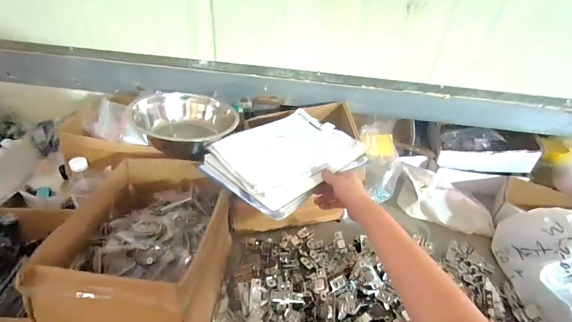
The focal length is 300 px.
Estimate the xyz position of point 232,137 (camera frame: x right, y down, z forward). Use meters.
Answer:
(-0.127, -0.055, 0.707)

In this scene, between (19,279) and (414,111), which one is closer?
(19,279)

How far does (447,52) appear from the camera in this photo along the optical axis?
81.6cm

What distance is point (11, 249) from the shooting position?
0.674 metres

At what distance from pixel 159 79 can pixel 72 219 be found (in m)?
0.517

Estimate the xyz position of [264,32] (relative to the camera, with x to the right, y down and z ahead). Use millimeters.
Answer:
(-57, -347, 807)

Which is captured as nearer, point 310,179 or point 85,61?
point 310,179

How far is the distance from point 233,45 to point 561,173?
4.307 ft

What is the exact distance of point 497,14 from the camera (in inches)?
29.31

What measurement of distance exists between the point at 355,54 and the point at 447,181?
530mm

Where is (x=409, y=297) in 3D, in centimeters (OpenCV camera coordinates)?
(16.0, 17.7, 38.8)

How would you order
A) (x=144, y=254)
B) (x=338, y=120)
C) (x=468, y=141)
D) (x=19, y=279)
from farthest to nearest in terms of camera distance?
1. (x=468, y=141)
2. (x=338, y=120)
3. (x=144, y=254)
4. (x=19, y=279)

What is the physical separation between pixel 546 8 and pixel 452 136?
423 mm

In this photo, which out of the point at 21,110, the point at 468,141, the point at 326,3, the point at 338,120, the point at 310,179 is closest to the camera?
the point at 310,179

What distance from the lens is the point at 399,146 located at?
41.65 inches

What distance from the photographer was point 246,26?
31.48 inches

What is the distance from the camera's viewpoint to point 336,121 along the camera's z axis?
0.880m

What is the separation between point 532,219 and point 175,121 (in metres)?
0.903

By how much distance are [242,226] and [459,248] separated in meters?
0.566

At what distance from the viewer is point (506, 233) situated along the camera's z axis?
77.8cm

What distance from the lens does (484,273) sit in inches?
29.05

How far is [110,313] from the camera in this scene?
0.451 m

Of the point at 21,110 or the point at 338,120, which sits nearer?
the point at 338,120
